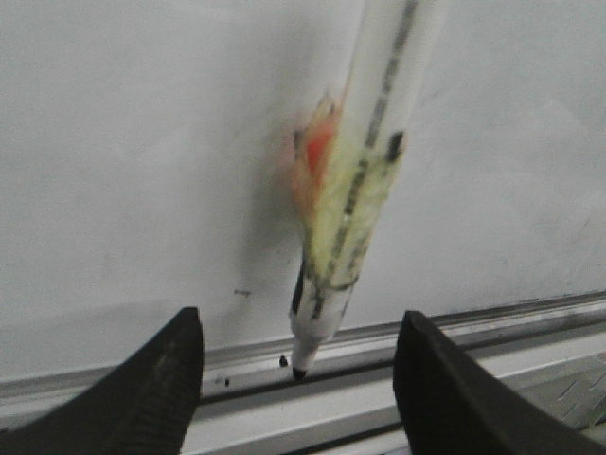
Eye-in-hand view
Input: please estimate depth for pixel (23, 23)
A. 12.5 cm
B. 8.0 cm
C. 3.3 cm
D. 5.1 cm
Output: B
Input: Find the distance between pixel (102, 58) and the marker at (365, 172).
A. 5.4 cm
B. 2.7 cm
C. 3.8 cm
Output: A
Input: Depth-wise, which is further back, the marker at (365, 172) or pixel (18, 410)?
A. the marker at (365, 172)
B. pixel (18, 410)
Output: B
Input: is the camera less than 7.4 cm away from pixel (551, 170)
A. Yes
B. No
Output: B
